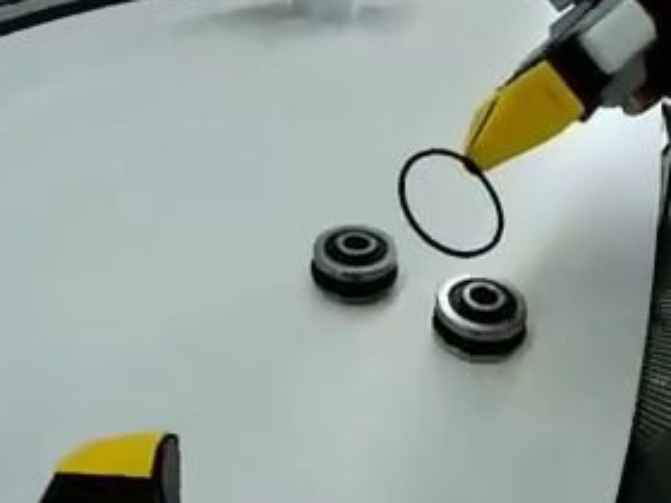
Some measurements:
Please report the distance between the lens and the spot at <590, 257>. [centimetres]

Approximately 27.3 centimetres

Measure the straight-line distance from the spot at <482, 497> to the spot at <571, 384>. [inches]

Approximately 2.8 inches

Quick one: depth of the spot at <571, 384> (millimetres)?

Approximately 198 millimetres

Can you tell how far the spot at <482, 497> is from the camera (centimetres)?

Approximately 15.8 centimetres

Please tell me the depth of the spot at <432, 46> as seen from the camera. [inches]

Approximately 27.3 inches

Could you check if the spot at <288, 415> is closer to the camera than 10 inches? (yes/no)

Yes

